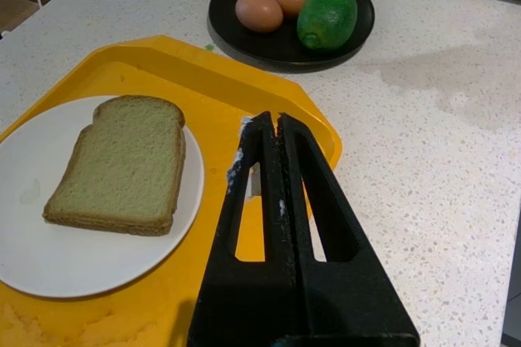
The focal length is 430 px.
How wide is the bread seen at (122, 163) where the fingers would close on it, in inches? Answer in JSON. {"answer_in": 4.1}
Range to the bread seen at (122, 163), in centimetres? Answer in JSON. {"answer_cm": 38.7}
